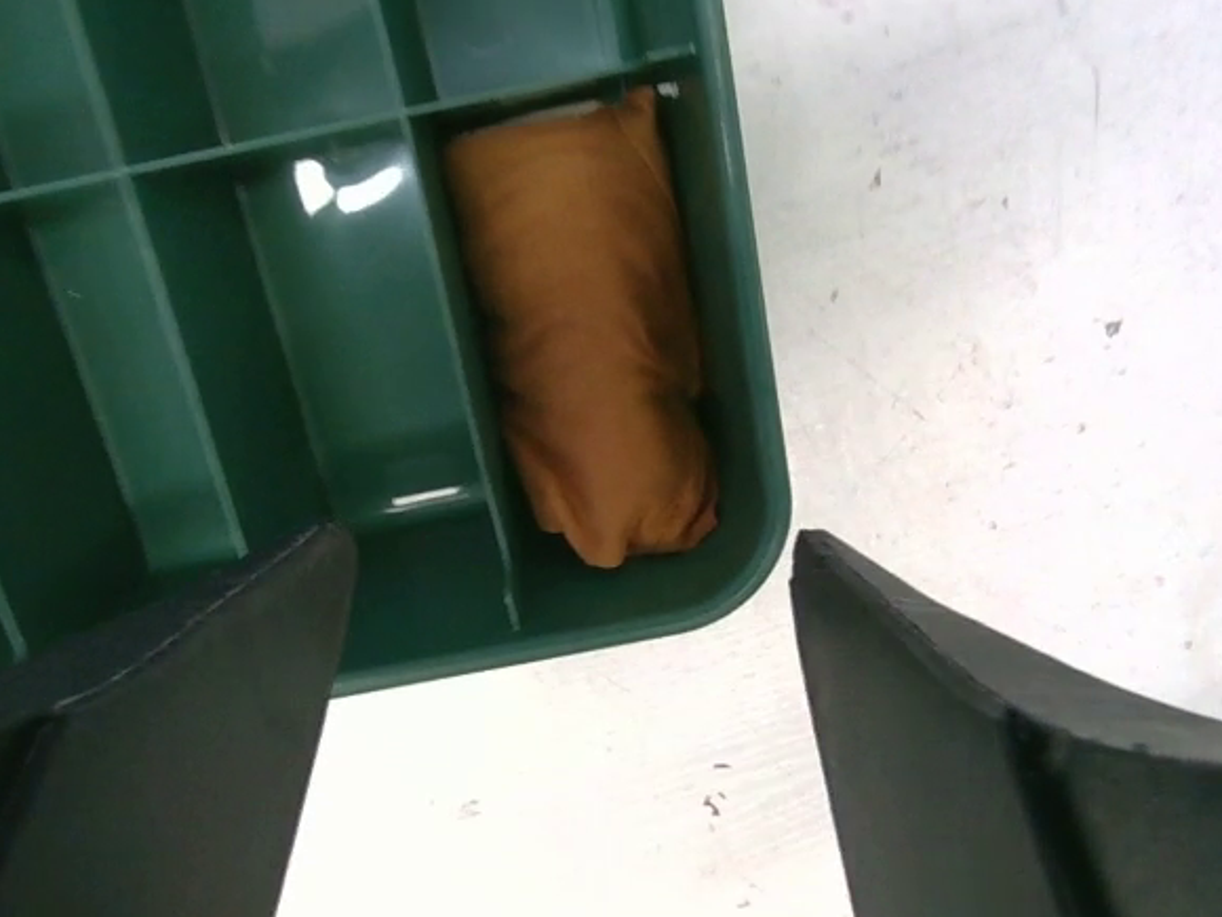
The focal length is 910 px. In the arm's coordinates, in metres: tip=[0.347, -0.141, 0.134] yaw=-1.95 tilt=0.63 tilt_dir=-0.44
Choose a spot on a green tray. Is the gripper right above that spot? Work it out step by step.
Green tray: at (97, 346)
Where the gripper would land: (567, 443)
Offset right in the picture ≈ -0.135 m
Offset up in the picture ≈ 0.015 m
Picture right, in the arm's axes = (cos(yaw), sin(yaw)) = (cos(-1.95), sin(-1.95)) = (-0.370, -0.929)
Picture up, in the arm's axes = (-sin(yaw), cos(yaw)) = (0.929, -0.370)
Move = offset right × picture right + offset up × picture up = -0.135 × (-0.370, -0.929) + 0.015 × (0.929, -0.370) = (0.064, 0.120) m
Target = tip + move = (0.347, -0.141) + (0.064, 0.120) = (0.411, -0.021) m
Distance to move = √(0.064² + 0.120²) = 0.136 m
Lined up (within 0.02 m)? 0.136 ≥ 0.02, so no
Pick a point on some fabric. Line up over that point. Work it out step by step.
Fabric: at (561, 182)
Where the gripper would land: (567, 443)
Offset right in the picture ≈ -0.001 m
Offset up in the picture ≈ 0.059 m
Picture right, in the arm's axes = (cos(yaw), sin(yaw)) = (cos(-1.95), sin(-1.95)) = (-0.370, -0.929)
Picture up, in the arm's axes = (-sin(yaw), cos(yaw)) = (0.929, -0.370)
Move = offset right × picture right + offset up × picture up = -0.001 × (-0.370, -0.929) + 0.059 × (0.929, -0.370) = (0.055, -0.021) m
Target = tip + move = (0.347, -0.141) + (0.055, -0.021) = (0.402, -0.162) m
Distance to move = √(0.055² + (-0.021)²) = 0.059 m
Lined up already (within 0.02 m)? 0.059 ≥ 0.02, so no
